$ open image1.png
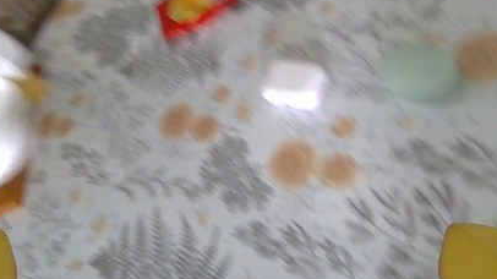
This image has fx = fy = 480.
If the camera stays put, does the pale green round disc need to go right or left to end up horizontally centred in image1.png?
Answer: left
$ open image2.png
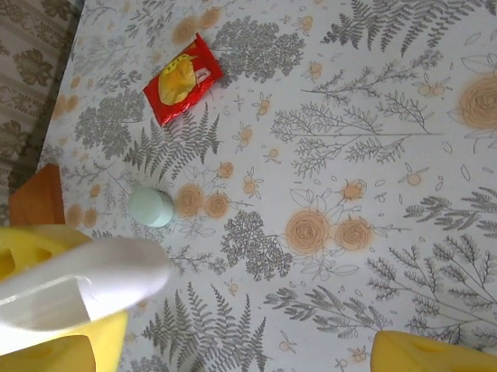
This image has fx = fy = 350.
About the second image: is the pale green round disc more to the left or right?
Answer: left
